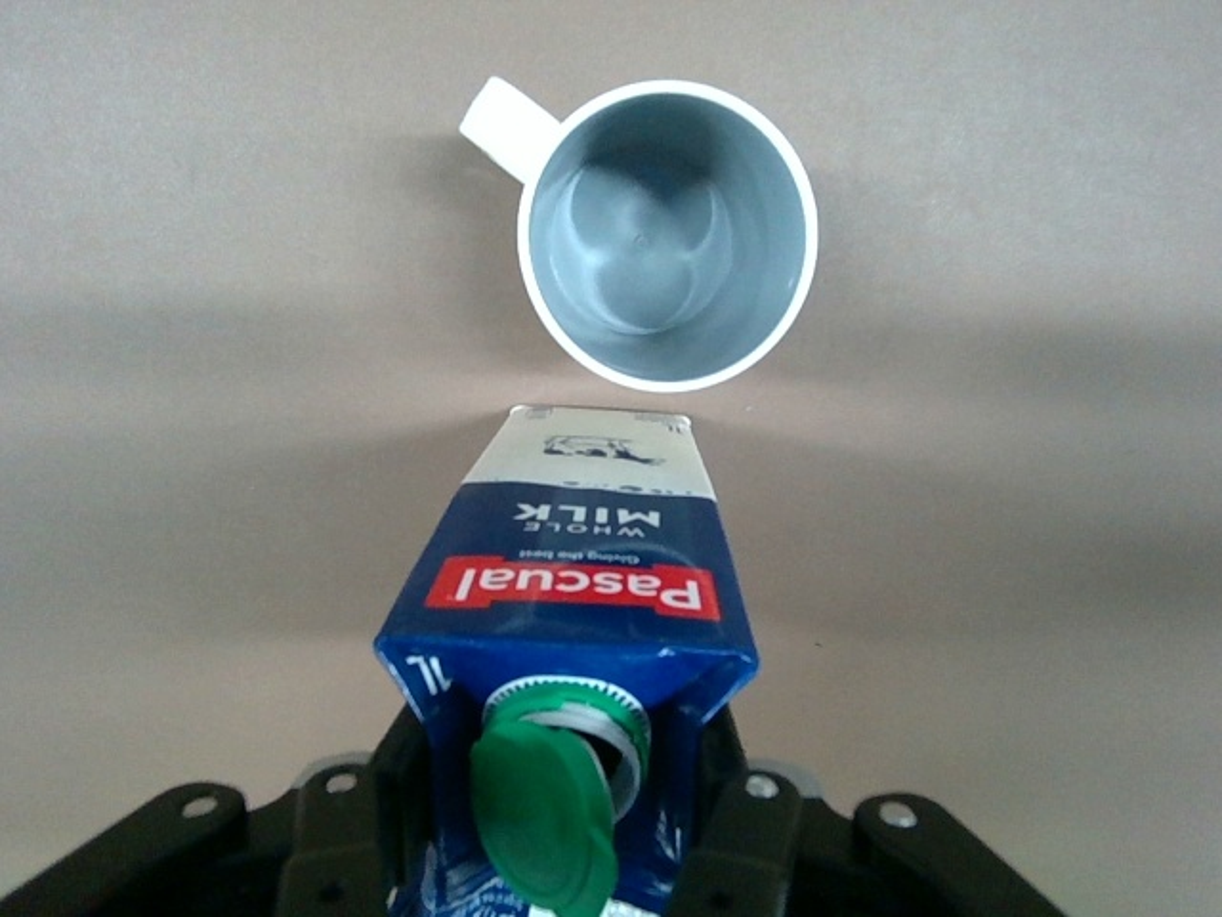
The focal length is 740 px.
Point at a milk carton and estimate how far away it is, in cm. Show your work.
Location: (562, 640)
Edge pixels: (384, 661), (757, 661)
Size in pixels = 757 - 384 = 373 px
Physical size: about 6.6 cm
Depth = focal length * physical size / size in pixels = 740 * 6.6 / 373 = 13.1 cm
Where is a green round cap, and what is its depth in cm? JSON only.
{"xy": [541, 797], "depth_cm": 12.3}
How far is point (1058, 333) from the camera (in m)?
0.310
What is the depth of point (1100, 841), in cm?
39.0
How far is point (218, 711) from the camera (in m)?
0.347
